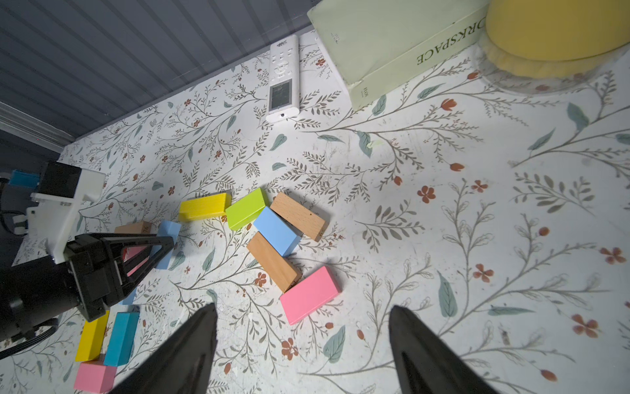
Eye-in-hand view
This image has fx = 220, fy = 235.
[request] How far forward of the tool tip is the remote control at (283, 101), along the tool axis?
[reply] approx. 29.6 cm
[request] What advance is still needed to bring the fingertips level with the pink block at (316, 290)?
[reply] approx. 10.0 cm
[request] Gripper aimed at the remote control, within 3.3 cm? Reply YES or NO.
[reply] NO
[request] Is the plain tan wooden block at (283, 273) left or right of the robot hand?
[reply] left
[request] Is the pink block at (316, 290) left or right of the gripper, and by how much?
[reply] 0.9 cm to the right
[request] What is the lateral distance, with direction, from the gripper tips to the green block at (243, 211)?
[reply] 8.6 cm to the left
[request] Along the approach direction, how far must the gripper still advance to reach the green block at (243, 211)?
[reply] approx. 19.5 cm
